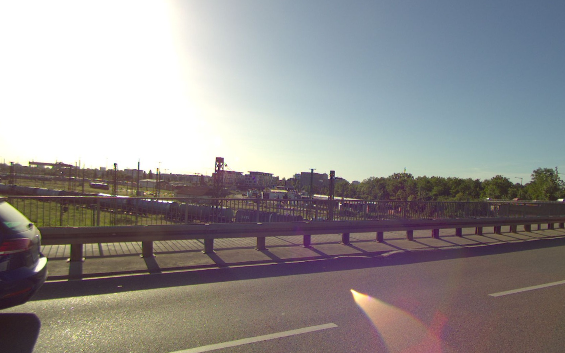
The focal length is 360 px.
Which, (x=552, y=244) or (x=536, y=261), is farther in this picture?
(x=552, y=244)

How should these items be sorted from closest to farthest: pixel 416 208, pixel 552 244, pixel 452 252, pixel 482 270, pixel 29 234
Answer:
pixel 29 234 < pixel 482 270 < pixel 452 252 < pixel 552 244 < pixel 416 208

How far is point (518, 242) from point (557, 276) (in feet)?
17.7

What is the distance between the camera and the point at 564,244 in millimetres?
11535

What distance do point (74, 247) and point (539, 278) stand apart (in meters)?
7.51

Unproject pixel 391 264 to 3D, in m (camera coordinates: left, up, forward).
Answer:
(-2.28, -1.78, 7.49)

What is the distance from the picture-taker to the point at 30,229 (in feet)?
12.0

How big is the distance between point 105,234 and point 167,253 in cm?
354

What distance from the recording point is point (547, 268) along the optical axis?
7.49m

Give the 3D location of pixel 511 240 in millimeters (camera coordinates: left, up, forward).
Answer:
(-7671, -2075, 12165)

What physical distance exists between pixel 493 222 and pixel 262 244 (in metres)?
10.5

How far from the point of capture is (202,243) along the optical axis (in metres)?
8.02

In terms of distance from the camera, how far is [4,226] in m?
3.47

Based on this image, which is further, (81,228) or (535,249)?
(535,249)

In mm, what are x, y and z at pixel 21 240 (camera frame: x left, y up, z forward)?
(2654, -623, 3541)

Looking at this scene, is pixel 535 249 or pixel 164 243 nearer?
pixel 164 243

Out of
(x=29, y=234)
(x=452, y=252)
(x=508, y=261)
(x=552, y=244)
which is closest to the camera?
(x=29, y=234)

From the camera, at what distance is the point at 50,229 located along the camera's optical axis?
374 cm

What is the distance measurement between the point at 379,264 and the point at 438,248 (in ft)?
10.8

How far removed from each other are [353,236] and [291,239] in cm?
218

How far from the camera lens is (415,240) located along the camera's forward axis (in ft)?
35.2

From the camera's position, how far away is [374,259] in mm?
8150

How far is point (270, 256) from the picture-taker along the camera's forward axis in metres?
7.84
